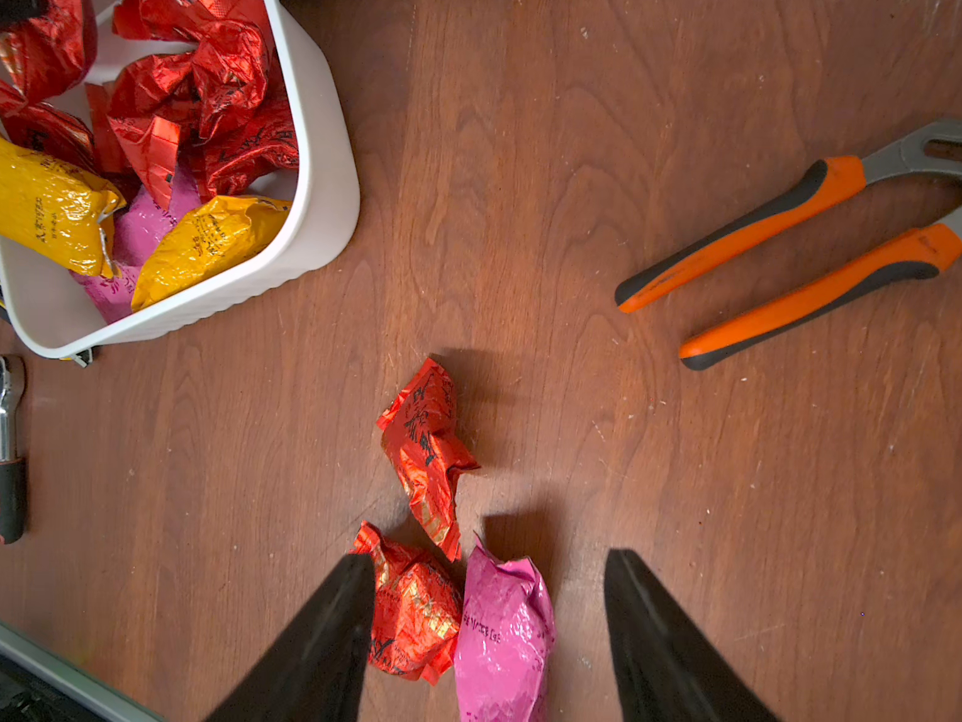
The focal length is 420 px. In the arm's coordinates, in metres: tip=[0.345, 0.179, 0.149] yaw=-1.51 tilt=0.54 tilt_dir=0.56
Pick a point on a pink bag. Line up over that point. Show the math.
Pink bag: at (506, 636)
Spot straight below the gripper: (567, 440)
Offset right in the image ≈ -0.023 m
Offset up in the image ≈ -0.077 m
Image right, in the arm's axes = (cos(yaw), sin(yaw)) = (cos(-1.51), sin(-1.51)) = (0.061, -0.998)
Image up, in the arm's axes = (-sin(yaw), cos(yaw)) = (0.998, 0.061)
Move = offset right · image right + offset up · image up = -0.023 · (0.061, -0.998) + (-0.077) · (0.998, 0.061) = (-0.078, 0.018) m
Target = tip + move = (0.345, 0.179) + (-0.078, 0.018) = (0.267, 0.197) m
Distance to move = √((-0.078)² + 0.018²) = 0.080 m
Lined up already (within 0.02 m)? 0.080 ≥ 0.02, so no
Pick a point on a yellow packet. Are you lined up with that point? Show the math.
Yellow packet: at (40, 201)
Spot straight below the gripper: (567, 440)
Offset right in the image ≈ -0.288 m
Offset up in the image ≈ 0.123 m
Image right, in the arm's axes = (cos(yaw), sin(yaw)) = (cos(-1.51), sin(-1.51)) = (0.061, -0.998)
Image up, in the arm's axes = (-sin(yaw), cos(yaw)) = (0.998, 0.061)
Move = offset right · image right + offset up · image up = -0.288 · (0.061, -0.998) + 0.123 · (0.998, 0.061) = (0.105, 0.295) m
Target = tip + move = (0.345, 0.179) + (0.105, 0.295) = (0.450, 0.474) m
Distance to move = √(0.105² + 0.295²) = 0.313 m
Lined up (within 0.02 m)? 0.313 ≥ 0.02, so no
